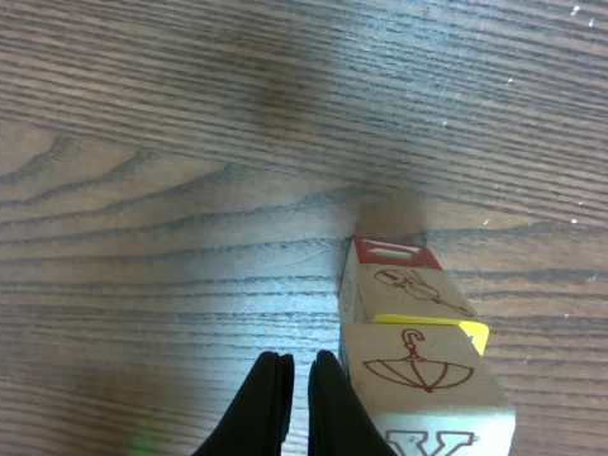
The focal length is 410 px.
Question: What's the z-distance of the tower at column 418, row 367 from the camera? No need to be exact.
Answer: Close to 9 centimetres.

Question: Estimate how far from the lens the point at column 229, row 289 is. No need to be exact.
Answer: I'd estimate 17 centimetres.

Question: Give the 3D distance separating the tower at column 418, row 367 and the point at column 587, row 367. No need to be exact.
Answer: It comes to 14 centimetres.

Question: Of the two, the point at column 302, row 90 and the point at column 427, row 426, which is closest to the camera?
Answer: Pretty sure it's the point at column 427, row 426.

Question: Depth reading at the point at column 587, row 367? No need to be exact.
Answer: Roughly 18 centimetres.

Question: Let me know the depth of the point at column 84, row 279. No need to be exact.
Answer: Maybe 17 centimetres.

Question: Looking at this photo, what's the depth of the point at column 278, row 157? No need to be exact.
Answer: Roughly 15 centimetres from the viewpoint.

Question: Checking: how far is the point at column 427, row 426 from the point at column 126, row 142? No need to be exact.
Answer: Best guess: 13 centimetres.

